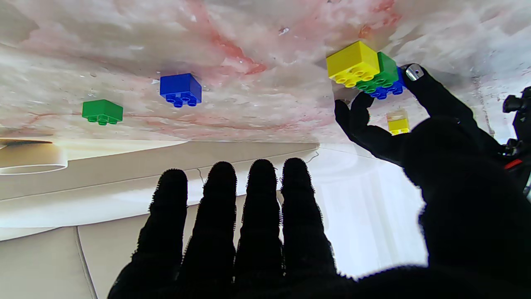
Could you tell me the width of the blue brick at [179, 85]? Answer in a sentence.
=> Measured across, the blue brick at [179, 85] comes to 40 mm.
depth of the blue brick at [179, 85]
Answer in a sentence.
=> The camera is separated from the blue brick at [179, 85] by 220 mm.
